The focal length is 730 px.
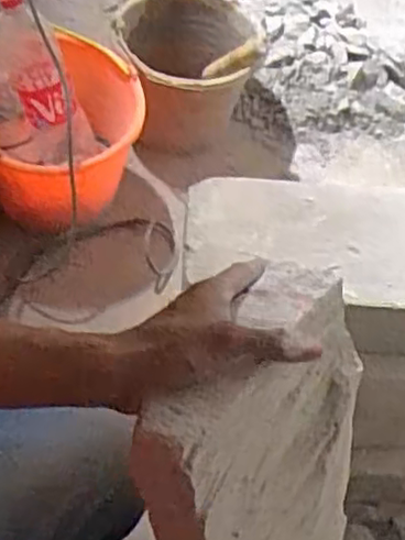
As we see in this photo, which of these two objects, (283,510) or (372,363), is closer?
(283,510)

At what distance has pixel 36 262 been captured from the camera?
1.174 m

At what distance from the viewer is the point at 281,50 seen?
1440 millimetres

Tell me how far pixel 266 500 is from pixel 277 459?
34 mm

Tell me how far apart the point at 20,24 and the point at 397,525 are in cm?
87.2

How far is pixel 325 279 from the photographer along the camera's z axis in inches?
21.60

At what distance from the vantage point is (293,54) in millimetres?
1439

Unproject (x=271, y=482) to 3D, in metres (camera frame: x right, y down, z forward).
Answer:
(0.050, 0.155, 0.535)

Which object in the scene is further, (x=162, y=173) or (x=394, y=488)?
(x=162, y=173)

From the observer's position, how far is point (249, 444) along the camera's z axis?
49.7 cm

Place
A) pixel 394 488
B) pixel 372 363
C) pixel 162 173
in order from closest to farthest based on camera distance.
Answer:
pixel 372 363
pixel 394 488
pixel 162 173

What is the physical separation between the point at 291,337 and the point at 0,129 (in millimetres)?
778

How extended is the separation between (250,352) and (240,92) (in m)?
1.011

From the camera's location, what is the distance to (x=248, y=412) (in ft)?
1.581

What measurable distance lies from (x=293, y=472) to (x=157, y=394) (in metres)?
0.156

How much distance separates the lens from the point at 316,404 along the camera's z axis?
0.557m

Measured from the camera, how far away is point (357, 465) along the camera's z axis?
0.891 metres

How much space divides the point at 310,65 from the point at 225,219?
2.312ft

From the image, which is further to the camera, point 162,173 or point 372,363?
point 162,173

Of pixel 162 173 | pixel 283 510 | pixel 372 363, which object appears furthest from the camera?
pixel 162 173

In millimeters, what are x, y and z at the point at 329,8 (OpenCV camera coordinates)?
(266, -552, 1579)

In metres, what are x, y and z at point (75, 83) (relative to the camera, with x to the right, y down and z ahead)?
(-0.203, -0.297, 1.161)

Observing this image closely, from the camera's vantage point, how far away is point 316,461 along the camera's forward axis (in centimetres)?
58.5
